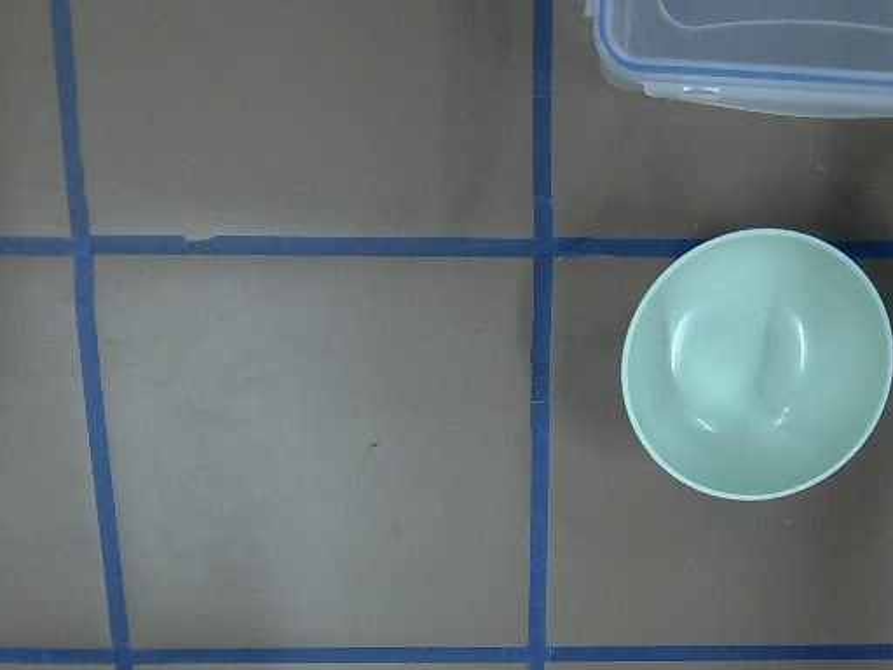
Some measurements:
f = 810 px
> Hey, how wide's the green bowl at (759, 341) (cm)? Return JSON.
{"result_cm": 13.3}
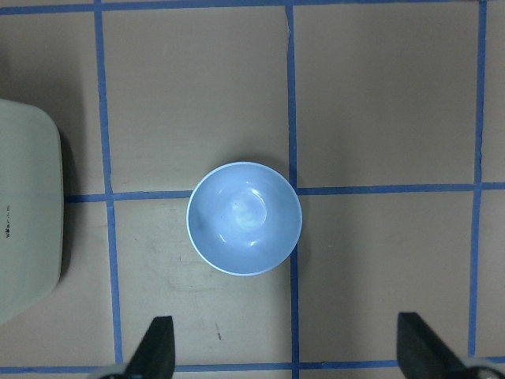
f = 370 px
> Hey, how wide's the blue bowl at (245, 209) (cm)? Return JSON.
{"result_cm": 13.6}
